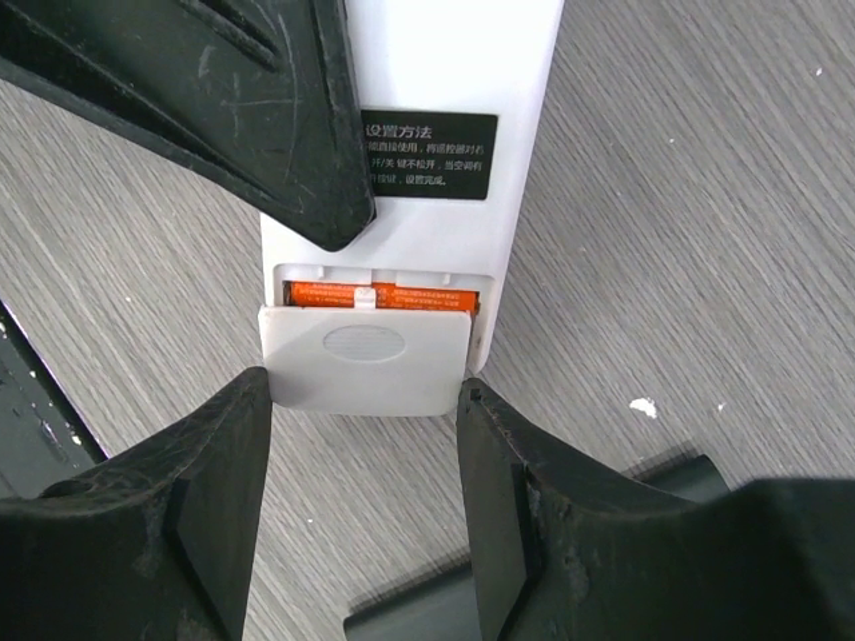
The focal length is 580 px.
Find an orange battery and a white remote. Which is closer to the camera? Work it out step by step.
Orange battery: pixel (401, 295), depth ≈ 13.2 cm
White remote: pixel (449, 80), depth ≈ 10.0 cm
Depths: 10.0 < 13.2
Answer: white remote
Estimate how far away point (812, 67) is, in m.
0.199
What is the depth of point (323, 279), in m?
0.130
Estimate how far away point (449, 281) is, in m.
0.128
